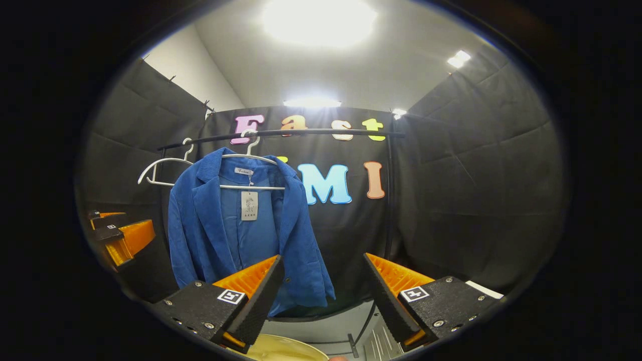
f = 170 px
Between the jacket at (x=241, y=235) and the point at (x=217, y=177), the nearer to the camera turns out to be the point at (x=217, y=177).
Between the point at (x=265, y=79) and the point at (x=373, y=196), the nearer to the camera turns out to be the point at (x=373, y=196).
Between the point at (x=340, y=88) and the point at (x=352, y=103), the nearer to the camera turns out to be the point at (x=340, y=88).
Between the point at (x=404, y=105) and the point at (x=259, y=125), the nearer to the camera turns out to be the point at (x=259, y=125).
